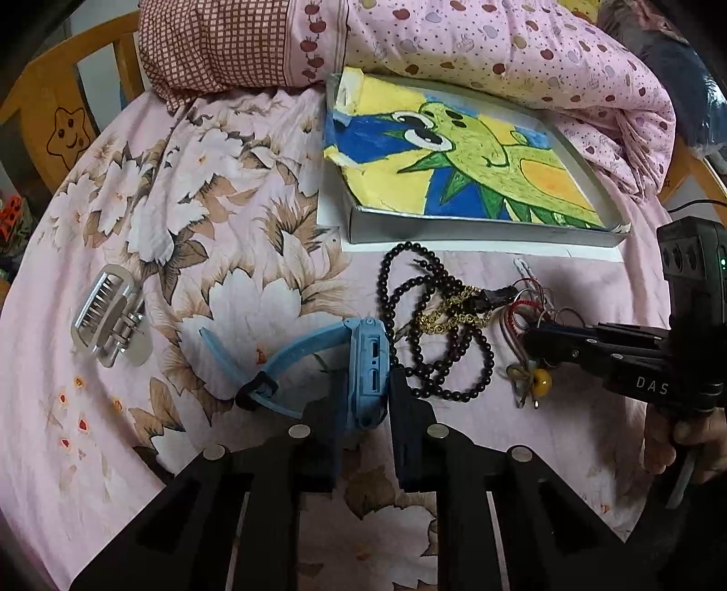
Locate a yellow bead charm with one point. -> (542, 381)
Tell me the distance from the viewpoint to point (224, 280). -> 16.2 cm
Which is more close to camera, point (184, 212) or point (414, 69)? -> point (184, 212)
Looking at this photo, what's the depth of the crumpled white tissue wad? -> I'd need a view that shows the crumpled white tissue wad, and this one doesn't.
